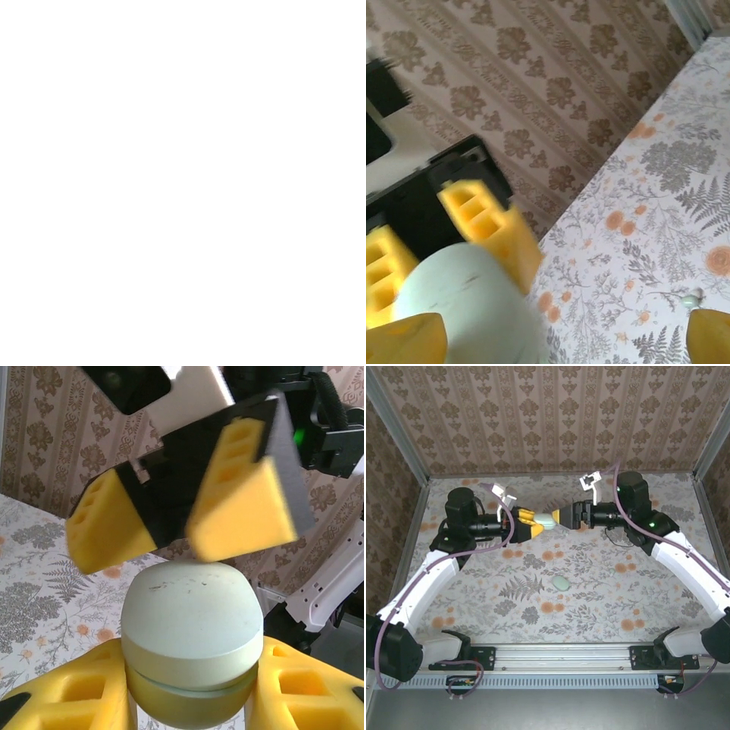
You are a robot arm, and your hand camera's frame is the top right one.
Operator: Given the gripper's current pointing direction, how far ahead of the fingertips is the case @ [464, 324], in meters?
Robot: 0.006 meters
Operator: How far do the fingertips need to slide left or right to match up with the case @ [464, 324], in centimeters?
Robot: 3.1 centimeters left
